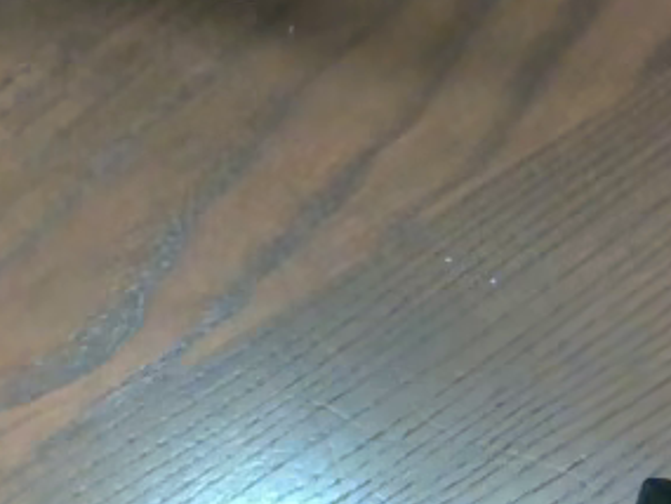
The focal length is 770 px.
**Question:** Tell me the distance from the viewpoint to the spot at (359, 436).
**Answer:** I'd say 0.211 meters.

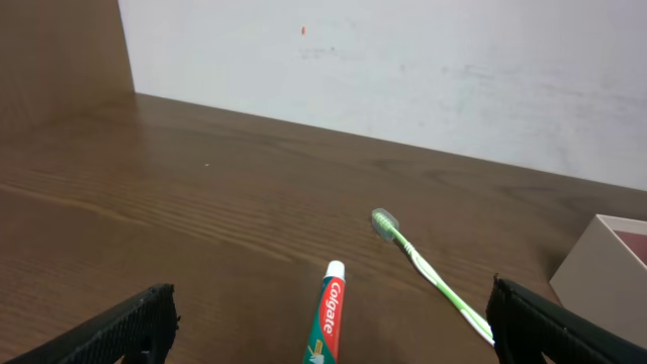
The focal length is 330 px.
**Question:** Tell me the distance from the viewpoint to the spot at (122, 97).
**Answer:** I'd say 0.663 meters.

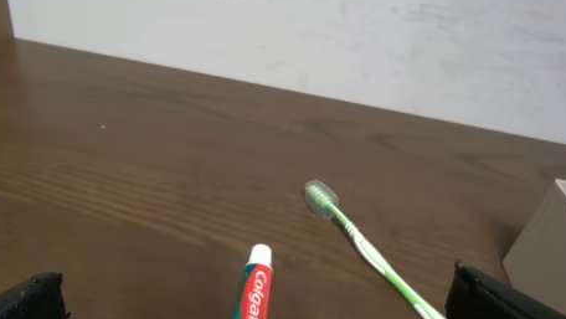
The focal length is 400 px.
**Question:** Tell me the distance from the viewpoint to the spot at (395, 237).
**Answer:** I'd say 0.376 meters.

